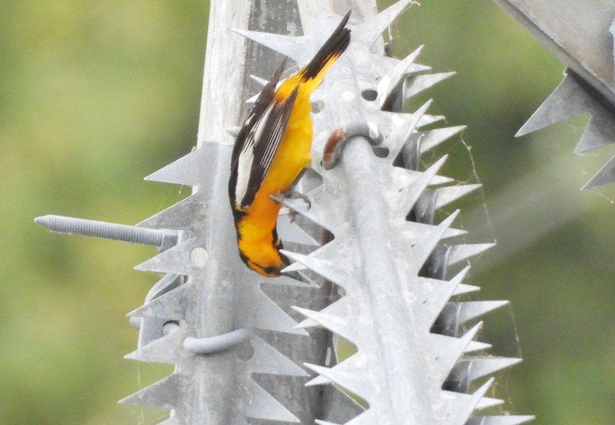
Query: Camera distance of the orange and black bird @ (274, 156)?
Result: 0.83m.
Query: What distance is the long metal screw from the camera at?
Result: 0.61m.
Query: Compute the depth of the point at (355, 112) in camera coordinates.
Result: 0.58m.
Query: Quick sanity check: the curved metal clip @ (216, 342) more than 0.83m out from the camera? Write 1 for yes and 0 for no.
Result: 0
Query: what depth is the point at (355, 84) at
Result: 0.60m.
